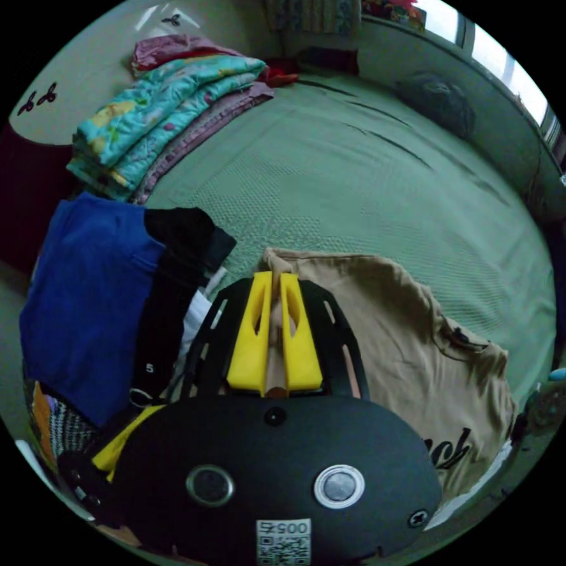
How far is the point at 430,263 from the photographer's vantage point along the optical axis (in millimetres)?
226

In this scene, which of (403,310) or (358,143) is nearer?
(403,310)

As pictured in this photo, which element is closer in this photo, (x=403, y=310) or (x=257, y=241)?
(x=403, y=310)

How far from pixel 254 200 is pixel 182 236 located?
153 millimetres

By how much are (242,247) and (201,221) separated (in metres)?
0.080

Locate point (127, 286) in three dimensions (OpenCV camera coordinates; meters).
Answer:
(-0.115, 0.002, 0.103)

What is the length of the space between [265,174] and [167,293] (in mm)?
267

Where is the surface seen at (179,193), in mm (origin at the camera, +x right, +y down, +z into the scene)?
(-201, -175, 289)

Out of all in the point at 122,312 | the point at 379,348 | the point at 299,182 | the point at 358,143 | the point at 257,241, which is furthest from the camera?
the point at 358,143

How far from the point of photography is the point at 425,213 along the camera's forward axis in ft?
0.832

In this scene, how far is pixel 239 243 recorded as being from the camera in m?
0.248

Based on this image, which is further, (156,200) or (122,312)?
(156,200)

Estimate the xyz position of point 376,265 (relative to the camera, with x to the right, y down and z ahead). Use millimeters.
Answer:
(112, -21, 198)

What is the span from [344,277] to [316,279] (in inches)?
1.44

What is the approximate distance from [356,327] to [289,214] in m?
0.184

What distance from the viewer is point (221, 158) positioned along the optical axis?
31.3 cm

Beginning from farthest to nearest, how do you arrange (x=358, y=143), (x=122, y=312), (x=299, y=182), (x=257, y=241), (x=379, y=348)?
(x=358, y=143) > (x=299, y=182) > (x=257, y=241) > (x=379, y=348) > (x=122, y=312)

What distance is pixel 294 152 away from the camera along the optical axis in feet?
1.001

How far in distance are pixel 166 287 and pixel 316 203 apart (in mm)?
237

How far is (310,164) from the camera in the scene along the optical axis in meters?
0.292

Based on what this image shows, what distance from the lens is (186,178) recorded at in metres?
0.302

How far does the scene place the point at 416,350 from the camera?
191 millimetres

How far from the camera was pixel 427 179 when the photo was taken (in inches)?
11.10
